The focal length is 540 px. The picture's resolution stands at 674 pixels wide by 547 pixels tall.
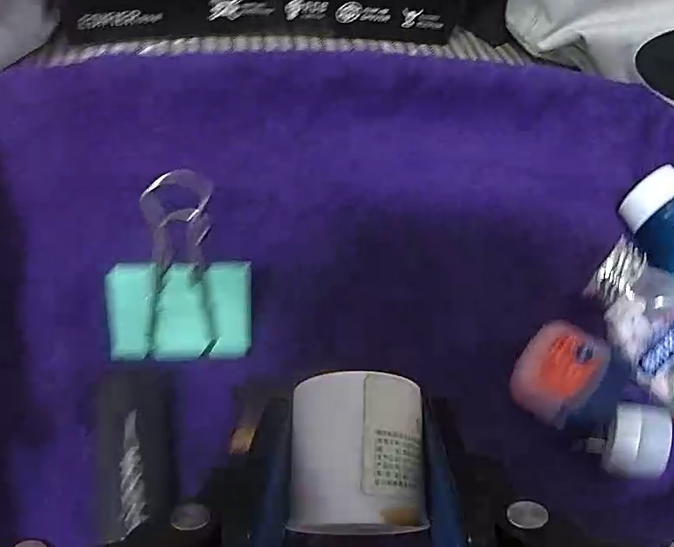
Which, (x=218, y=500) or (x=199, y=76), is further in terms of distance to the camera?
(x=199, y=76)

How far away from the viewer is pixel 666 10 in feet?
0.708

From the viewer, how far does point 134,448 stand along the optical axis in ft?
0.434

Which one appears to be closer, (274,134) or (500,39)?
(274,134)

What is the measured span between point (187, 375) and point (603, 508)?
0.476ft

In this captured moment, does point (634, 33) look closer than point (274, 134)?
No

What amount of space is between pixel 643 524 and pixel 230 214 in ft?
0.612

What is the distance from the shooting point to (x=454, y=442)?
9.8 cm

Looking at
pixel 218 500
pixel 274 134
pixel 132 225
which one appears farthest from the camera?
pixel 274 134

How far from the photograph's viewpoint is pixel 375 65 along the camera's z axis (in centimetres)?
20.5

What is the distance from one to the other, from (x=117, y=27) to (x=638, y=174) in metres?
0.273

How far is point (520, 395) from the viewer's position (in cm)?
16.3

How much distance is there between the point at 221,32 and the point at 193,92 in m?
0.080

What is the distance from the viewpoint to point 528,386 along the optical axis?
0.160m

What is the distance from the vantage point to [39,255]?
16.2 centimetres

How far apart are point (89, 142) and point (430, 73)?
138 mm

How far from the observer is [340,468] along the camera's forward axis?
9.7 cm

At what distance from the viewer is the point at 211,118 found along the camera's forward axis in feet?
0.634

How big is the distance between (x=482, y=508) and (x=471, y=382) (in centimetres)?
9.6

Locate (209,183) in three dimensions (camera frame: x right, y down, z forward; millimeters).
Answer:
(-47, -33, 193)

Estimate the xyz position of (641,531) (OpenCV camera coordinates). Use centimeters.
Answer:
(10.7, 9.2, 15.2)

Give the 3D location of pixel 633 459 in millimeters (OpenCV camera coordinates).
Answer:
(96, 61, 149)

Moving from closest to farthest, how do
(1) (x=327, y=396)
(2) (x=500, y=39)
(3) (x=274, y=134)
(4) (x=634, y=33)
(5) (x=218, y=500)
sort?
(5) (x=218, y=500) < (1) (x=327, y=396) < (3) (x=274, y=134) < (4) (x=634, y=33) < (2) (x=500, y=39)
